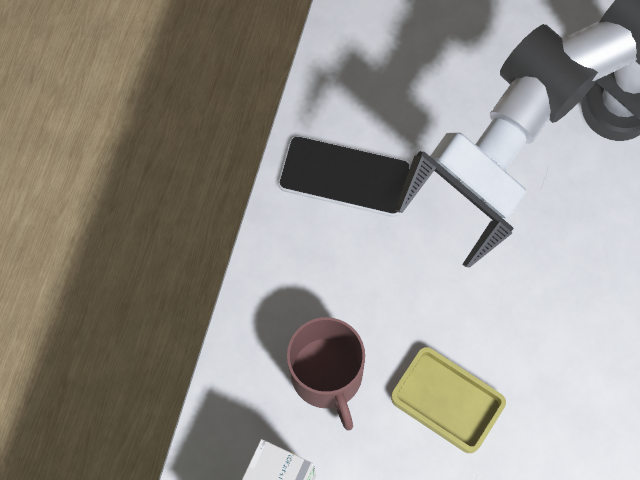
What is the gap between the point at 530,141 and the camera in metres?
1.068

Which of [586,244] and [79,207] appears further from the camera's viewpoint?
[79,207]

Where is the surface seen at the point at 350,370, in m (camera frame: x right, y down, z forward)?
(0.036, 0.154, 1.243)

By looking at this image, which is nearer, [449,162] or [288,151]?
[449,162]

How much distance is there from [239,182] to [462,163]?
982mm

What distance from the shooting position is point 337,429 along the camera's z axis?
1.226 metres

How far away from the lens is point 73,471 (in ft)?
5.955

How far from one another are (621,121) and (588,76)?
0.284 meters

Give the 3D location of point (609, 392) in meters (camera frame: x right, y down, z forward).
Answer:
(0.340, 0.179, 1.235)

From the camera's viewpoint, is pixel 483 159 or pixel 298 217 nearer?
pixel 483 159

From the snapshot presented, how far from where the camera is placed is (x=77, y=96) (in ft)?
6.664

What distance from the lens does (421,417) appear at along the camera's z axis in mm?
1207

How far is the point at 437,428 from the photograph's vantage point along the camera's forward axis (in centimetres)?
120.2

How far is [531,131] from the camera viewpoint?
41.34 inches

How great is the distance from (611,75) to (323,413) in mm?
522

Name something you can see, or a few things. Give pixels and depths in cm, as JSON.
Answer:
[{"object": "phone", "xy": [343, 175], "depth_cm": 131.3}, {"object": "mug", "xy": [327, 364], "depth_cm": 124.5}]

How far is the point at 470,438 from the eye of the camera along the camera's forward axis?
1.218m

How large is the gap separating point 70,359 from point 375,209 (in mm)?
810
